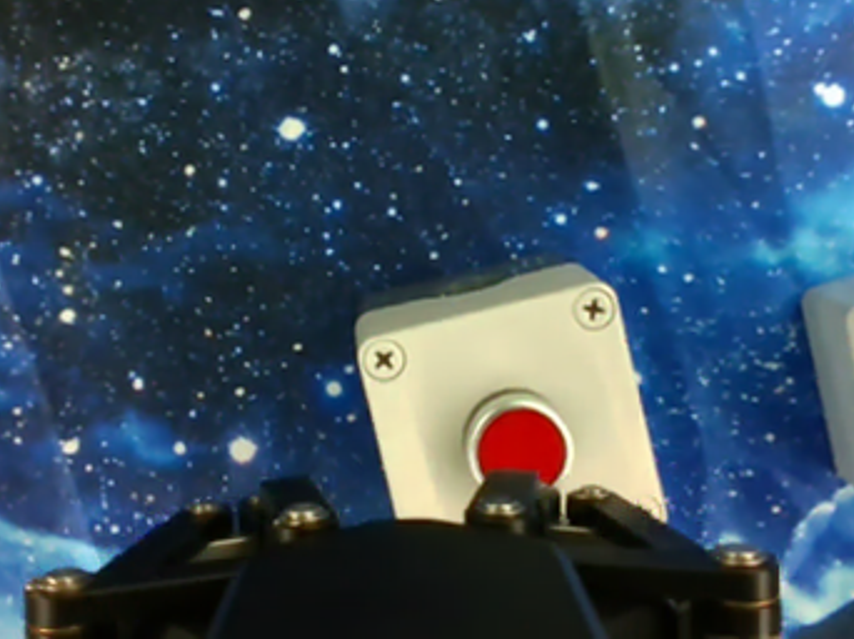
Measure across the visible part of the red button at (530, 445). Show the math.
Real span ~ 2.4 cm
Endpoints: (481, 437), (567, 451)
Span in pixels = sqrt((567 - 481)**2 + (451 - 437)**2) = 87 px
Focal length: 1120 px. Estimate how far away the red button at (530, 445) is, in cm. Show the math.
Distance = focal length * real span / span in pixels = 1120 * 2.4 / 87 = 30.9 cm
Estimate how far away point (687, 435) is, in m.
0.404
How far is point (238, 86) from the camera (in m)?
0.385
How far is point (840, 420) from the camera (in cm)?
39.1
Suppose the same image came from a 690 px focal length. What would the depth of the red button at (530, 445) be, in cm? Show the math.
Distance = focal length * real span / span in pixels = 690 * 2.4 / 87 = 19.0 cm
